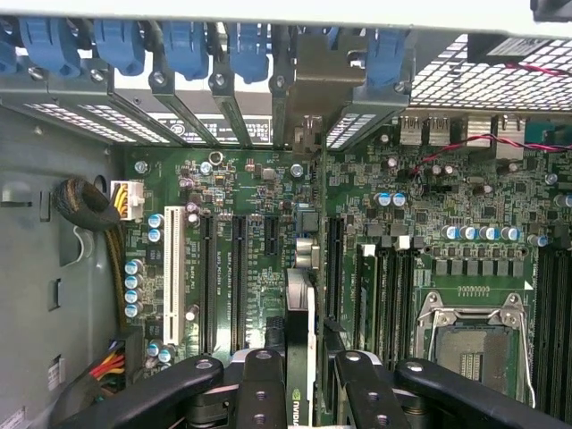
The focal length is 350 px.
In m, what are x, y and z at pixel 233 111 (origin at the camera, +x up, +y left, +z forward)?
(0.043, 0.021, 0.142)

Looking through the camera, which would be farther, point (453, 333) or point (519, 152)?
point (453, 333)

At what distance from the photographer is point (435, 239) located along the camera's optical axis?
23.3cm

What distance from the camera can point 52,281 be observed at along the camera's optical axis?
0.547 feet

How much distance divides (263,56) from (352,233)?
0.475 feet

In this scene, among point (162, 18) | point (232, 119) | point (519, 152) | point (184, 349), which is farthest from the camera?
point (184, 349)

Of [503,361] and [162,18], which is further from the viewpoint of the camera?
[503,361]

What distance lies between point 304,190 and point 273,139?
0.044 meters

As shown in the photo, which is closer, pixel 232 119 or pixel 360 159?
pixel 232 119

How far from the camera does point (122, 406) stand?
8.0 centimetres

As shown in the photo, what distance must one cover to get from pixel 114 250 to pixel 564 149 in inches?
11.65

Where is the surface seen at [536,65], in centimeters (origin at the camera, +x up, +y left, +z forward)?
(5.3, -8.7, 12.1)

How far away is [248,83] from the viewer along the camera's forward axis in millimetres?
116

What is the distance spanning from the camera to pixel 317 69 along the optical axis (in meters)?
0.109

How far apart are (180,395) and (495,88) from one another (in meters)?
0.178

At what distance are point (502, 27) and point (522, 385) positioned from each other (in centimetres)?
24.8

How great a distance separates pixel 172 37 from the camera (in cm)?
10.3

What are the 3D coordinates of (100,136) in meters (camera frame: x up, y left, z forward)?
(0.045, 0.101, 0.191)

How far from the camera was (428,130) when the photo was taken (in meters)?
0.215

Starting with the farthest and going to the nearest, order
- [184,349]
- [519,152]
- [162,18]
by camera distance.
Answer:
1. [184,349]
2. [519,152]
3. [162,18]

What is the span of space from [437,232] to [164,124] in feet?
0.589

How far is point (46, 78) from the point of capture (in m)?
0.116

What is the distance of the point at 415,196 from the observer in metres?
0.231
